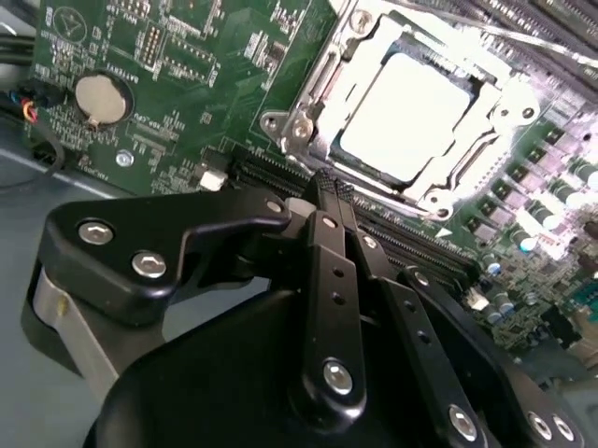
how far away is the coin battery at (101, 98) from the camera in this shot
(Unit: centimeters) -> 14.9
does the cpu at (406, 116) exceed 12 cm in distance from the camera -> yes
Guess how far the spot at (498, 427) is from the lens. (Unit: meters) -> 0.080
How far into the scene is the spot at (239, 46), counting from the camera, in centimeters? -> 14.4
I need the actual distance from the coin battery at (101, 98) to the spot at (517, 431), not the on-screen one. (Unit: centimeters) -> 17.2
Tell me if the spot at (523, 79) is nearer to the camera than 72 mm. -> no
